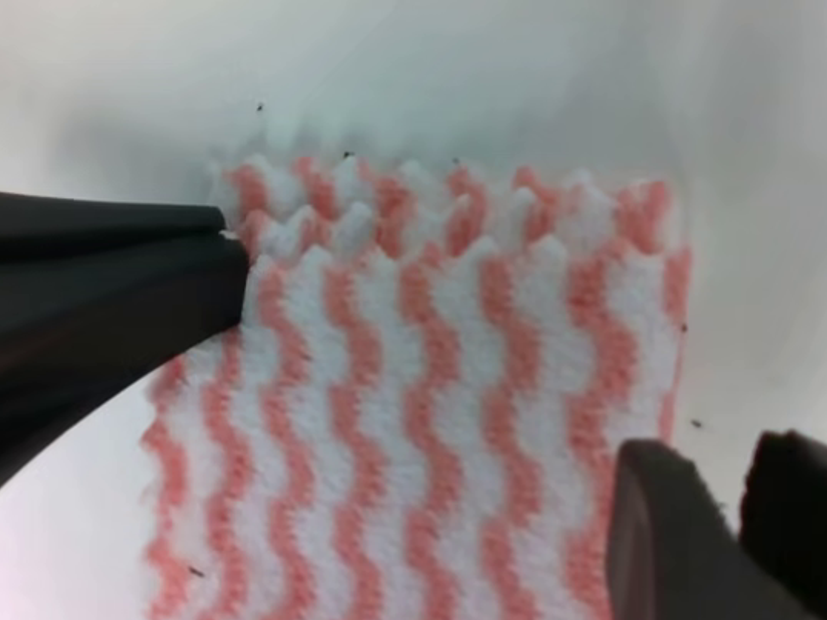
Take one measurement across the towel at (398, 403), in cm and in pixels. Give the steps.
Actual size ≈ 8.9 cm
Edge pixels: (154, 403), (672, 403)
Apparent size = 672 − 154 = 518 px
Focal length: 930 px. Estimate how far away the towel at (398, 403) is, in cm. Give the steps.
Distance from the camera = focal length × actual size ÷ apparent size = 930 × 8.9 ÷ 518 = 16.0 cm
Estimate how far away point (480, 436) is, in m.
0.145
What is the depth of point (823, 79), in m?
0.147
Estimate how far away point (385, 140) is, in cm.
17.5
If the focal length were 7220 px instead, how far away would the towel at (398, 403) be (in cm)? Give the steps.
Distance from the camera = focal length × actual size ÷ apparent size = 7220 × 8.9 ÷ 518 = 124.1 cm
